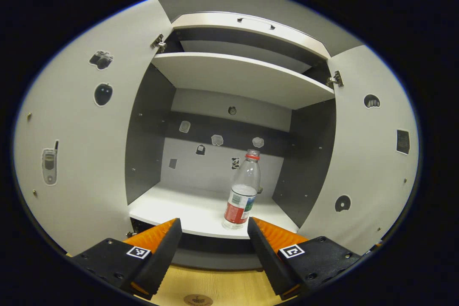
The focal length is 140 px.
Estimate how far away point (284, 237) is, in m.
0.09
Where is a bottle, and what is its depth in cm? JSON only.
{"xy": [245, 185], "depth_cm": 27.5}
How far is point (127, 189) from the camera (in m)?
0.29
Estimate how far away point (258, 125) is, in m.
0.52
